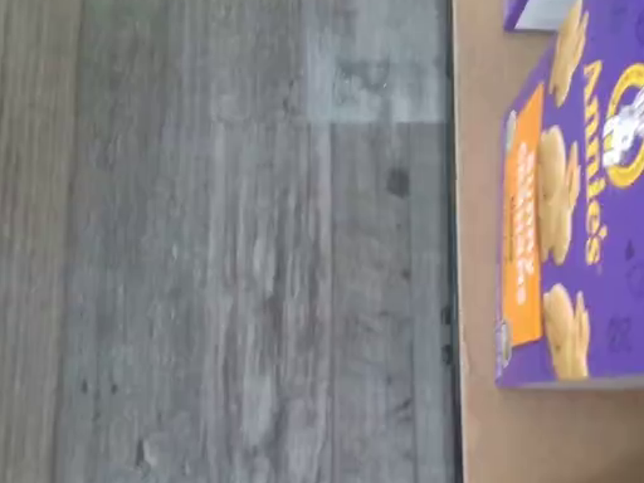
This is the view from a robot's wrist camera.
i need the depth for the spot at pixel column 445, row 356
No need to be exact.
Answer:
Roughly 44 cm.
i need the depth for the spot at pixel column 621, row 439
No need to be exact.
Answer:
Roughly 36 cm.
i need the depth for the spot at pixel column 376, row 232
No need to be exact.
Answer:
Roughly 45 cm.
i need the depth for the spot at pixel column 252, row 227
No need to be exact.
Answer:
Roughly 45 cm.
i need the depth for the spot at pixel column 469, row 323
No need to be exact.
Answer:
Roughly 37 cm.
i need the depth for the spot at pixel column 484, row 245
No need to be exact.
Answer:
Roughly 38 cm.
